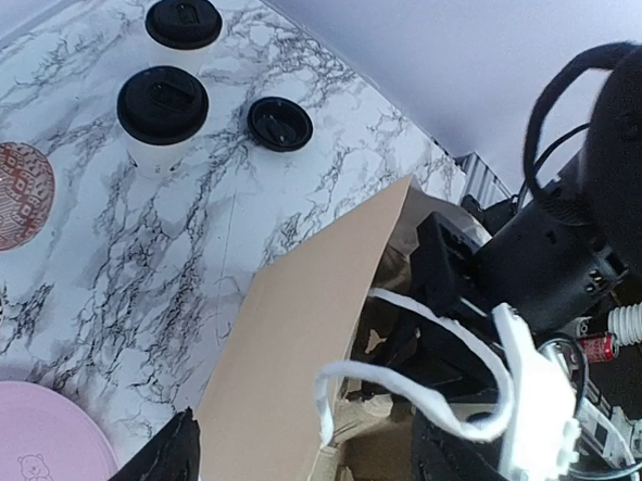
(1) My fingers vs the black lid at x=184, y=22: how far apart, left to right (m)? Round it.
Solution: 0.13 left
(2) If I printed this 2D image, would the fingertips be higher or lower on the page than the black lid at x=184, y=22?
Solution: lower
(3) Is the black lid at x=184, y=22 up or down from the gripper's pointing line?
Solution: up
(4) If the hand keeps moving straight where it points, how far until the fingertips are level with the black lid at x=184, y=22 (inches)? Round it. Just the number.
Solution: 14
